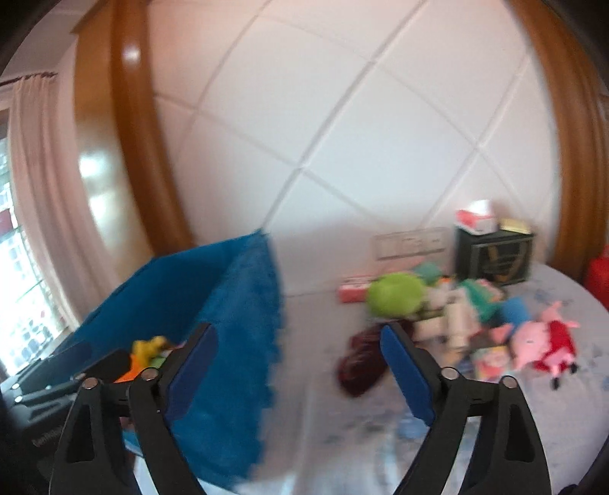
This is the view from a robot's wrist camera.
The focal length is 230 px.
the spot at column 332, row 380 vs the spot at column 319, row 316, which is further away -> the spot at column 319, row 316
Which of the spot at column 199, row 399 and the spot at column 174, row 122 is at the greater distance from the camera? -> the spot at column 174, row 122
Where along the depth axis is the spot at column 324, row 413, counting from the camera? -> 41.0 cm
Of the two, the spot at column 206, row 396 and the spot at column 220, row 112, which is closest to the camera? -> the spot at column 206, row 396
